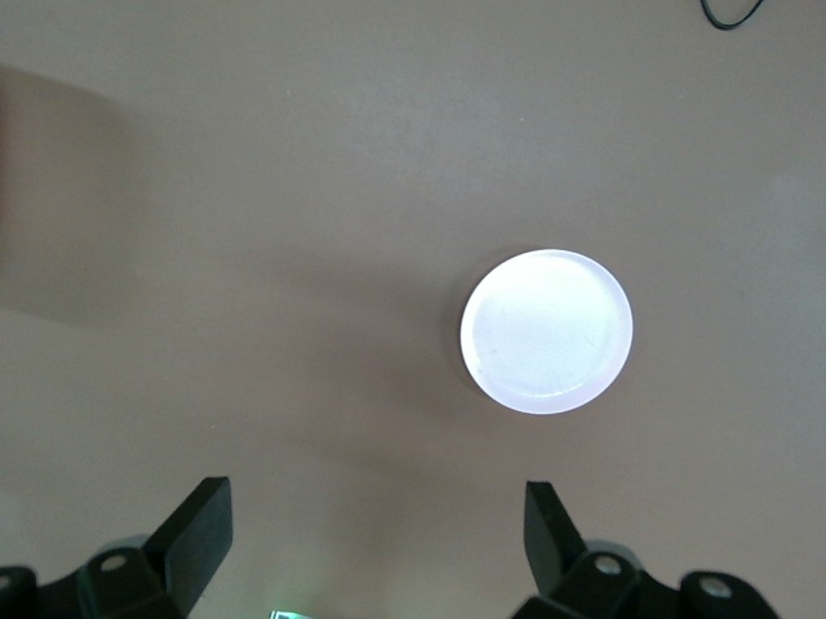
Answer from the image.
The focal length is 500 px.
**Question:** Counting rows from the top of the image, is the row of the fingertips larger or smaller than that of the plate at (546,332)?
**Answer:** larger

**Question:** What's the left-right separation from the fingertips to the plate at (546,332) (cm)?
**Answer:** right: 16.0 cm

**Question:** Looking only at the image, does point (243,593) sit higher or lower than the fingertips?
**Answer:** lower

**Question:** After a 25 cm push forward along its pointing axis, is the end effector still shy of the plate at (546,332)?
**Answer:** yes

